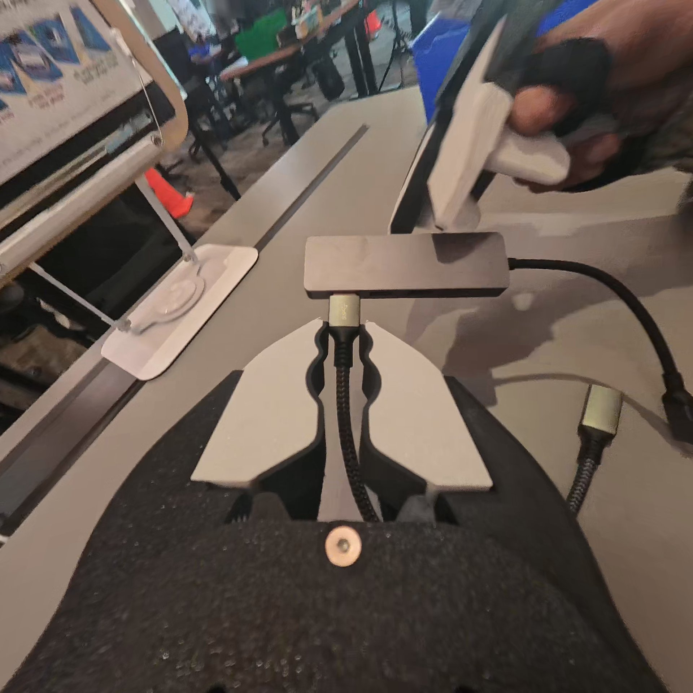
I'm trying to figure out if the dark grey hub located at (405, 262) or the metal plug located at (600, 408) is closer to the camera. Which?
The closer one is the dark grey hub.
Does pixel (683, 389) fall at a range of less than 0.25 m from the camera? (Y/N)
Y.
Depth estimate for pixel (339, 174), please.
0.473 m or so.
